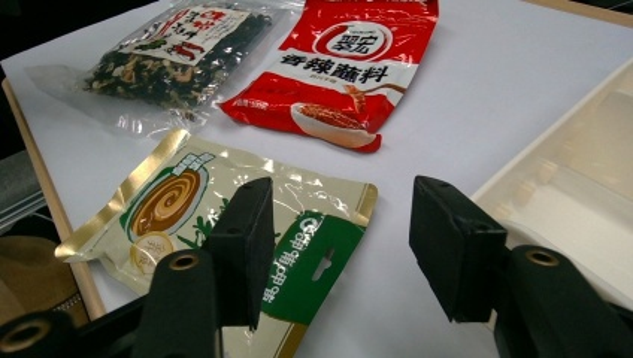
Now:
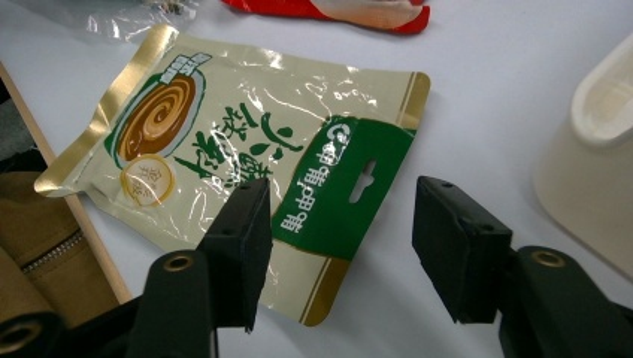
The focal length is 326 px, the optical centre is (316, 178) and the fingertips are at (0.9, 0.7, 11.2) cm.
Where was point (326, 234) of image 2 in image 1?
[291, 305]
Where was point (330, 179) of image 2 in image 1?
[299, 261]
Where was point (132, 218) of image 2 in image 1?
[134, 283]
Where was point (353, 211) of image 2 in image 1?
[313, 287]
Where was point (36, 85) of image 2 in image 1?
[64, 166]
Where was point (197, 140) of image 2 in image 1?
[197, 223]
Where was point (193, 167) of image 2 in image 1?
[191, 244]
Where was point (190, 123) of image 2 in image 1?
[193, 208]
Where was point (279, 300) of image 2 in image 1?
[251, 357]
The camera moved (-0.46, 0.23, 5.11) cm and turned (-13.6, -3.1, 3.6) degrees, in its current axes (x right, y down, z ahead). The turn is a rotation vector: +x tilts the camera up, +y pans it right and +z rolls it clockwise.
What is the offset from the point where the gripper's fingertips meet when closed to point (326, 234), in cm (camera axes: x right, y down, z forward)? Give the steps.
Same point in image 1: (291, 305)
Lens distortion: small, but the parallax is too slight for a reliable depth
Depth by eye ≈ 13.6 cm
Right of the camera = (x − centre x) × depth / focal length = (326 − 316) × 13.6 / 326 = 0.4 cm
Down from the camera = (y − centre y) × depth / focal length = (234 − 178) × 13.6 / 326 = 2.3 cm
From the fingertips = (right, down, depth) − fingertips = (0.4, 2.3, 13.6) − (0.9, 0.7, 11.2) = (-0.5, 1.6, 2.4) cm
Between the fingers? no
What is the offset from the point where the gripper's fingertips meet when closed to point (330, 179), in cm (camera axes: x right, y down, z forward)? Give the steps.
Same point in image 1: (299, 261)
Lens distortion: small, but the parallax is too slight for a reliable depth
Depth by eye ≈ 15.2 cm
Right of the camera = (x − centre x) × depth / focal length = (330 − 316) × 15.2 / 326 = 0.7 cm
Down from the camera = (y − centre y) × depth / focal length = (179 − 178) × 15.2 / 326 = 0.0 cm
From the fingertips = (right, down, depth) − fingertips = (0.7, 0.0, 15.2) − (0.9, 0.7, 11.2) = (-0.2, -0.7, 4.0) cm
Between the fingers? no
